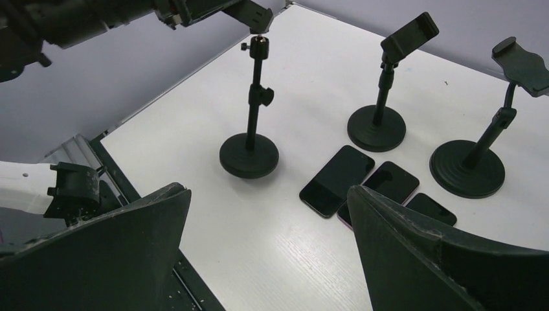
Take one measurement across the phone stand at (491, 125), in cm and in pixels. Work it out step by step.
Physical span ≈ 22.7 cm
Opposite edges: (453, 193), (533, 54)
Apparent span = √((533 - 453)² + (193 - 54)²) = 160 px
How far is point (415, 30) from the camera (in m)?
0.381
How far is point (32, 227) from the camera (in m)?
0.565
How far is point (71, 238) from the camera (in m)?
0.070
